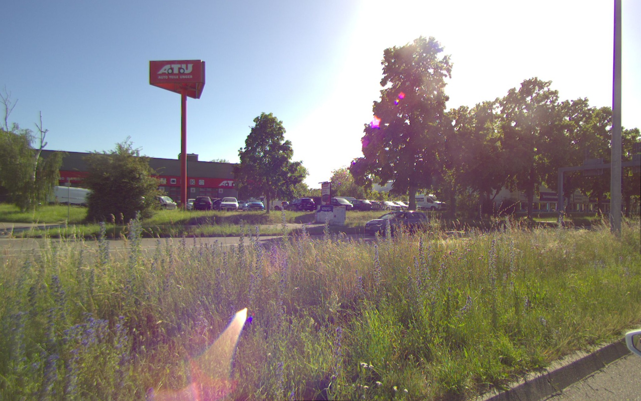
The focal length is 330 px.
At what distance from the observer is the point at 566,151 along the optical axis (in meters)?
44.2

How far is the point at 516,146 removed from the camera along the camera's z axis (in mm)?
32529

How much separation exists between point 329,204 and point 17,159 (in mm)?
26143

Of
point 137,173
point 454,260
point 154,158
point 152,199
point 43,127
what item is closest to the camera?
point 454,260

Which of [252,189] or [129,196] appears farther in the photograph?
[252,189]

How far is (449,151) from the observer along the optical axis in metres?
29.0

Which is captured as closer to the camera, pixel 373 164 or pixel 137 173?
pixel 137 173

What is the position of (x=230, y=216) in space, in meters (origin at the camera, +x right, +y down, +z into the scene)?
(-7.69, 1.08, 27.28)

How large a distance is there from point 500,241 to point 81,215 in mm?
30213

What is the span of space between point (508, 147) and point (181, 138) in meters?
32.6

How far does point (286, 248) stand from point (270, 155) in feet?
73.2

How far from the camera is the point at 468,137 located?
2972 cm

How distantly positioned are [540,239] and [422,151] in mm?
23541

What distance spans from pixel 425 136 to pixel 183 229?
2050cm

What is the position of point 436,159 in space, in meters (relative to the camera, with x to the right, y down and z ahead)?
(10.34, -3.81, 30.00)

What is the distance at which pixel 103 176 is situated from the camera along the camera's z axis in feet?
78.1

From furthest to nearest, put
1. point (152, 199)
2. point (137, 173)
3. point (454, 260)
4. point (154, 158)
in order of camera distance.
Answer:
point (154, 158) → point (152, 199) → point (137, 173) → point (454, 260)

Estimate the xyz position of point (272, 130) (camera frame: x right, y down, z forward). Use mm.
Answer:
(-4603, -6335, 30127)

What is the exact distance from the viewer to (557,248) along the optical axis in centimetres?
663

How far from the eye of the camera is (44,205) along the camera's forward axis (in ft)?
107

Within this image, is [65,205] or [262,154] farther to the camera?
[65,205]

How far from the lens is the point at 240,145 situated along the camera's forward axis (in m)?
30.8

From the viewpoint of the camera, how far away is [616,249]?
7965 millimetres
